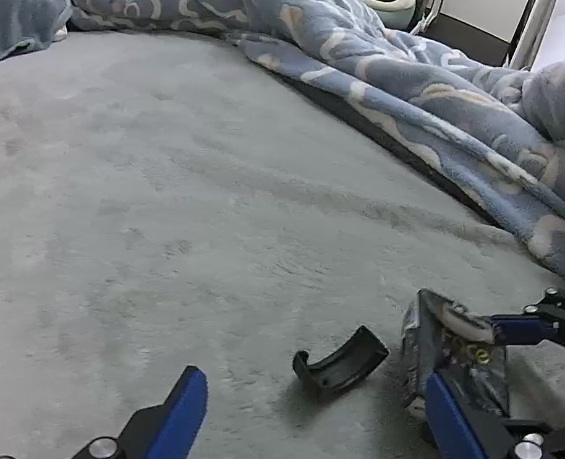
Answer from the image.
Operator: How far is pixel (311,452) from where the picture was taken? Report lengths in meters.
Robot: 0.141m
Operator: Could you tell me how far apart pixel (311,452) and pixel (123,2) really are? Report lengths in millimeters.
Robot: 927mm
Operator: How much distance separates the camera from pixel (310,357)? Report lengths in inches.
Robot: 7.1in
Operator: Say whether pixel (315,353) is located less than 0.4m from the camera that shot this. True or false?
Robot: true
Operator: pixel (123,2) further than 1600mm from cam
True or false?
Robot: false
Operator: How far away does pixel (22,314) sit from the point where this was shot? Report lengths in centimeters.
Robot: 16.8cm
